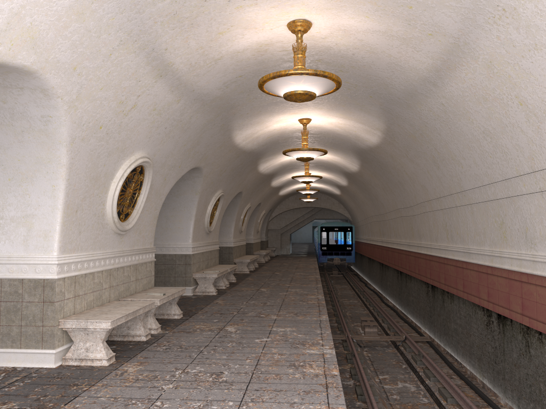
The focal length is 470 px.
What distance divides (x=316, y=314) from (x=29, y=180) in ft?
17.5

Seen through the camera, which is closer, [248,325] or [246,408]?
[246,408]

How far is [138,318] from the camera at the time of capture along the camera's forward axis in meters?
6.56

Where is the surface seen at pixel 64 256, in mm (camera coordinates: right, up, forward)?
(-2395, -597, 5426)

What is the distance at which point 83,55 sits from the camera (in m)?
4.37

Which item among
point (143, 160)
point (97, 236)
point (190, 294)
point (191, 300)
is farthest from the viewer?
point (190, 294)

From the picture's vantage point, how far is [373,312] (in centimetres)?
1487

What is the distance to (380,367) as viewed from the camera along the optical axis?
364 inches

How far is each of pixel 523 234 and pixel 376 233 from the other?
1370cm

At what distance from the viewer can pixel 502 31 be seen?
4.35 meters

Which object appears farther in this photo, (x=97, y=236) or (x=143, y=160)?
(x=143, y=160)

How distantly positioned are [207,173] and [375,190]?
7276 mm

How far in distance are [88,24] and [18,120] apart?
1.37 metres

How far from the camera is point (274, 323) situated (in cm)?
773

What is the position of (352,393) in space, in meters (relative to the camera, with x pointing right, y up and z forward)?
(1.24, -2.95, 7.36)

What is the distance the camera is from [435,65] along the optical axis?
5.75 m

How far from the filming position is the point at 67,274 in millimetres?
5491

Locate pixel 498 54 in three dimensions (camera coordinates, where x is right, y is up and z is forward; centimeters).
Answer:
(223, 149, 468)

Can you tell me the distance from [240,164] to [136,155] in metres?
6.10

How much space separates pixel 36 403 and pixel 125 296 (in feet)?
10.3

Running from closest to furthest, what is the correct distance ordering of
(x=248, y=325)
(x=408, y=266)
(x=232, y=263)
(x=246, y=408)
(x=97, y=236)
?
(x=246, y=408) → (x=97, y=236) → (x=248, y=325) → (x=408, y=266) → (x=232, y=263)

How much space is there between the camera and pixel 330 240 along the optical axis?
1103 inches

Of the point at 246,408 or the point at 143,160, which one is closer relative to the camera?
the point at 246,408
